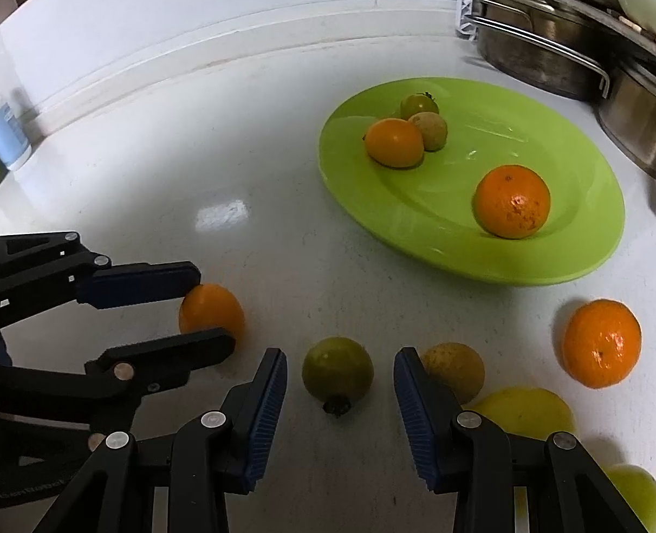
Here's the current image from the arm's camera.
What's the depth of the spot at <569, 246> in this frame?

Around 6 inches

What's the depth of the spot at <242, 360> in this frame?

Around 6 inches

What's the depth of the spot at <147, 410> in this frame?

Around 5 inches

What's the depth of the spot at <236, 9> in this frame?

Around 14 inches

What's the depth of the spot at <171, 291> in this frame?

Around 6 inches

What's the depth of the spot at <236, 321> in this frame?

Around 6 inches

